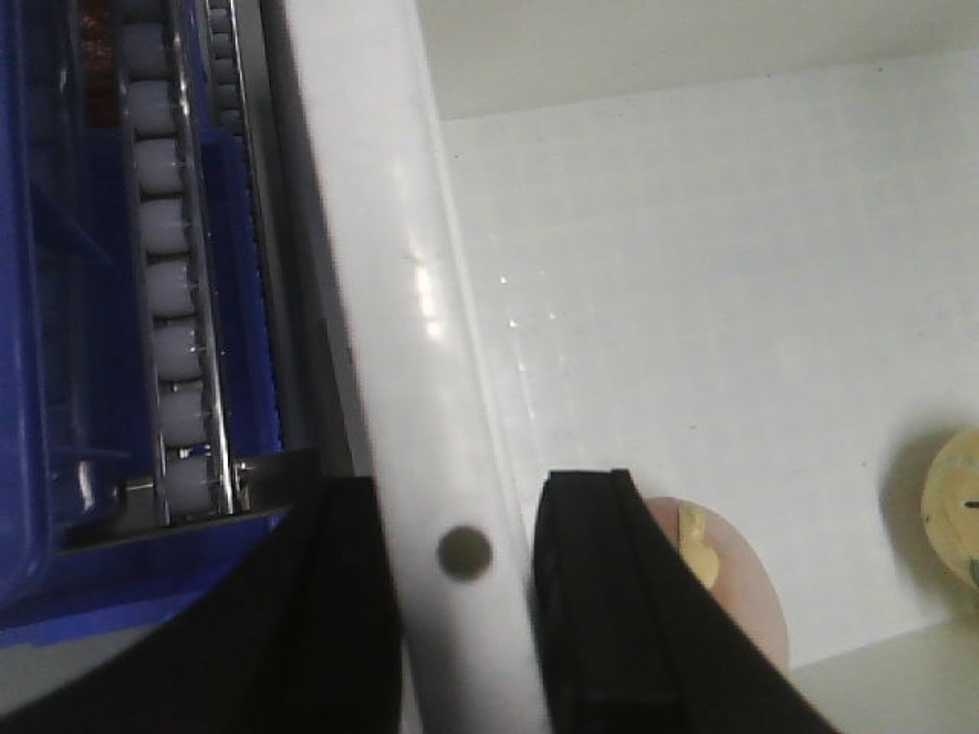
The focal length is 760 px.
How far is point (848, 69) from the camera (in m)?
0.36
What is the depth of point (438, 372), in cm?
9.2
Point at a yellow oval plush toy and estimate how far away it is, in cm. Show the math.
Pixel: (950, 500)
Edges: (949, 442), (949, 566)
Size in the image = 566 - 442 = 124 px
True size ≈ 5.1 cm
Distance from the camera = focal length · true size / size in the image = 760 · 5.1 / 124 = 31.3 cm
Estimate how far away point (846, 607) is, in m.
0.33
